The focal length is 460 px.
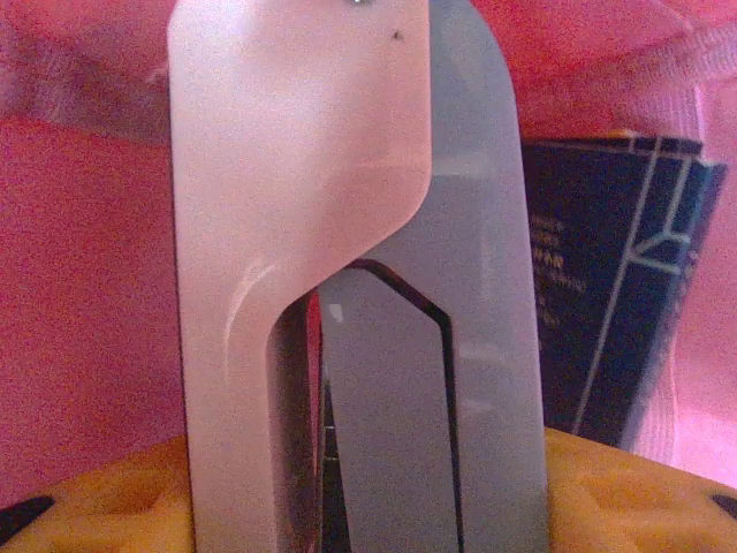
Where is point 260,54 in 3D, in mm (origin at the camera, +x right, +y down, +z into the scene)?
(-14, -31, 61)

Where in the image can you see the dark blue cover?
(610, 288)

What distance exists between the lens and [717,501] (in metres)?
0.06

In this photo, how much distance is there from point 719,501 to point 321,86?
0.08 meters

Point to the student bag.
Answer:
(81,346)

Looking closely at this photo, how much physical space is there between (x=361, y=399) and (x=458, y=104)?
0.140ft

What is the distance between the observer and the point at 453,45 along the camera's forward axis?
0.06m

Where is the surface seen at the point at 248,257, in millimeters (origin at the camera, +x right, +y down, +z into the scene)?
(-16, -3, 62)

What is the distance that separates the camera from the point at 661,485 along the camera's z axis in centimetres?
6.3

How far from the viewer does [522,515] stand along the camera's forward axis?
0.204 ft

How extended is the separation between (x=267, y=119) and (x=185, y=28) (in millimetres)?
17

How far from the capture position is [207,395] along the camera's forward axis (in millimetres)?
62

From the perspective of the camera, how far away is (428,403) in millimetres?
64

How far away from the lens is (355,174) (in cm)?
6.1

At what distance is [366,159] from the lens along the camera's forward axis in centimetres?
6.1

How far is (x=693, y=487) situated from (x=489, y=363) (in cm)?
3.4
